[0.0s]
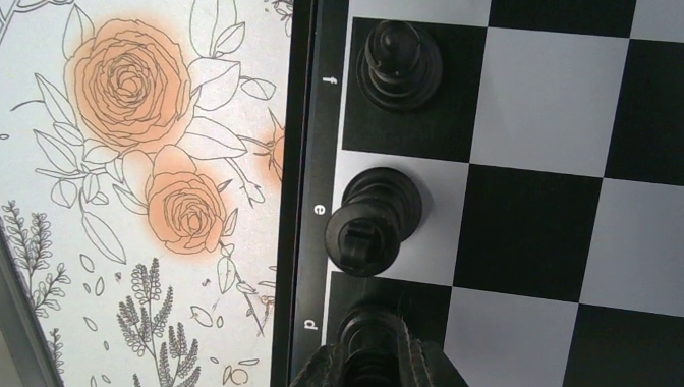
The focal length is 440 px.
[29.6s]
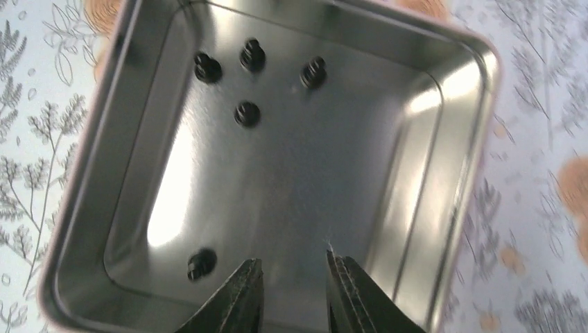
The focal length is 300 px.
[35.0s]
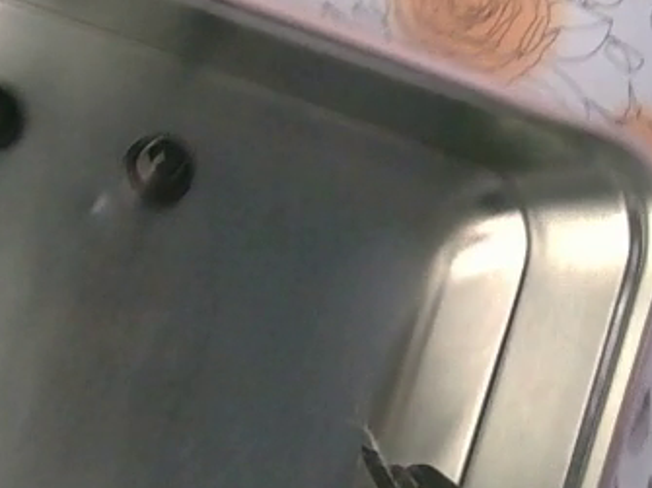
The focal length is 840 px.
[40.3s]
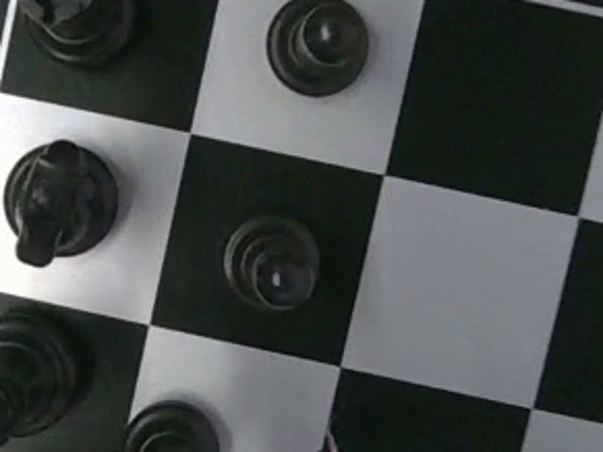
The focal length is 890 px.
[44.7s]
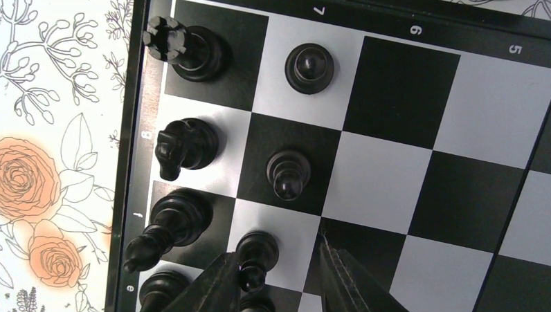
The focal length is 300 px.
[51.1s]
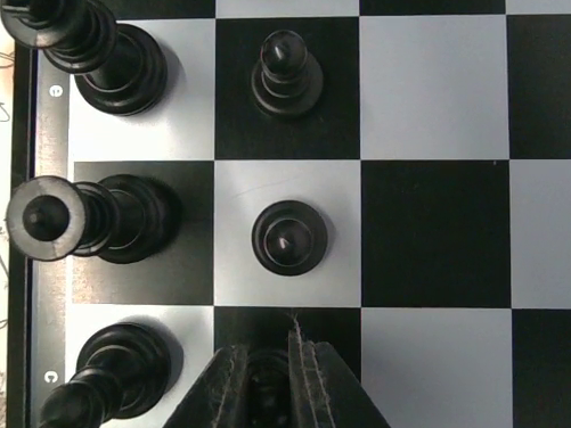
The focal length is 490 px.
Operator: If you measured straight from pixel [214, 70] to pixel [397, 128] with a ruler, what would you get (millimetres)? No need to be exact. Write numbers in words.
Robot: forty-two millimetres
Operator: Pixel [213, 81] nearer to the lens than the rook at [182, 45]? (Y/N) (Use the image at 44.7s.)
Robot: N
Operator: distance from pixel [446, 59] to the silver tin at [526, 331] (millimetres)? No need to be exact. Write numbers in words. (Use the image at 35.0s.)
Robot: sixty-six millimetres
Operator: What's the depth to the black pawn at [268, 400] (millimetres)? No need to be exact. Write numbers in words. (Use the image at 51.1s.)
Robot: ninety-six millimetres
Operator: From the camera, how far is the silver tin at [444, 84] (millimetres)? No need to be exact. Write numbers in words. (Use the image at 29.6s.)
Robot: one hundred eighty-four millimetres
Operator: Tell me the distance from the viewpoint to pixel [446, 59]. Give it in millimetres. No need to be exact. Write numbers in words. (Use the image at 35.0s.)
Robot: two hundred six millimetres
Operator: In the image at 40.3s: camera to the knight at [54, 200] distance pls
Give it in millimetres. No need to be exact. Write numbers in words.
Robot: one hundred eleven millimetres
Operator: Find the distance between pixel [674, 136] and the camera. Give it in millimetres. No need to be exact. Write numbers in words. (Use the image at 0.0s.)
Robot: ninety-six millimetres
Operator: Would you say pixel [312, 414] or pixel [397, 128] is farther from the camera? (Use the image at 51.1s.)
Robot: pixel [397, 128]
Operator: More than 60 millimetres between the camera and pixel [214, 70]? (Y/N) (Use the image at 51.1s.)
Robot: Y
